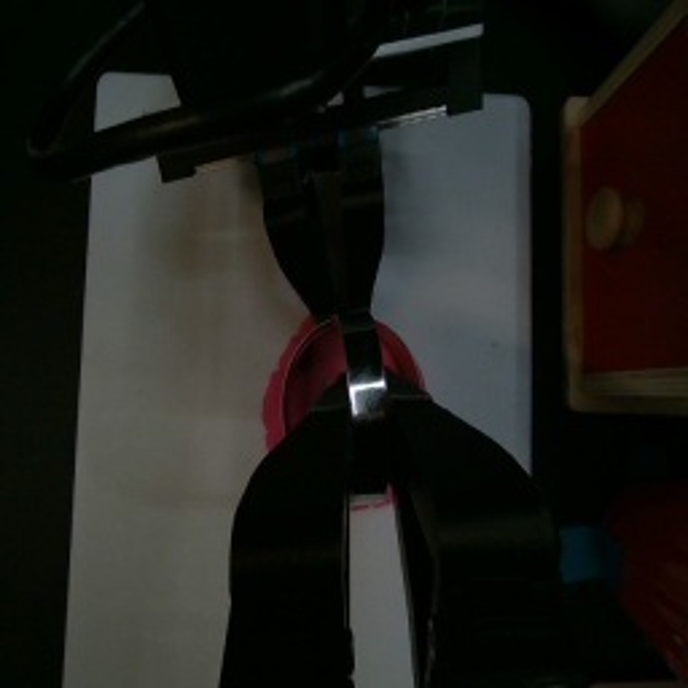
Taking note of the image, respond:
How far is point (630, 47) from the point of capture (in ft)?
0.89

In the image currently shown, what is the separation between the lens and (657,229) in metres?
0.19

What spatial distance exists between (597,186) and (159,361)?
27.0cm

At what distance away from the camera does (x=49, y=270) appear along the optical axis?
0.26 meters

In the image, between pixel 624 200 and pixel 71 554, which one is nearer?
pixel 624 200

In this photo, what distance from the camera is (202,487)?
0.25 meters

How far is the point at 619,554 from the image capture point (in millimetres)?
229

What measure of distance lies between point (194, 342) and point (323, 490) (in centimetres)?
19.9

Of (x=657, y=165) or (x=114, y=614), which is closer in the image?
(x=657, y=165)

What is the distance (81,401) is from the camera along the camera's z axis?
0.831 feet

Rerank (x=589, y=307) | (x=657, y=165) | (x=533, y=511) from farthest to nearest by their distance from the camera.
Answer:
(x=589, y=307) → (x=657, y=165) → (x=533, y=511)

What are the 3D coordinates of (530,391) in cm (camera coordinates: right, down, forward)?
(11.8, 2.1, 26.0)

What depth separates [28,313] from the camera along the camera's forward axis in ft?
0.84

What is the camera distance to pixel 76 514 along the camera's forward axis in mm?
249

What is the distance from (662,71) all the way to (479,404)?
154mm

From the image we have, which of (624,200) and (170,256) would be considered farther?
(170,256)

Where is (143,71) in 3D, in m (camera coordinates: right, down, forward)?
(-0.127, -0.131, 0.267)

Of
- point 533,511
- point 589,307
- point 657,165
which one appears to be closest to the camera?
point 533,511

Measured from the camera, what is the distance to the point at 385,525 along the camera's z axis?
0.829ft

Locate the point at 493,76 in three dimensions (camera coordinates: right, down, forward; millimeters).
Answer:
(99, -132, 273)

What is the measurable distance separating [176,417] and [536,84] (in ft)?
0.92

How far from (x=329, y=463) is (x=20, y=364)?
256 millimetres
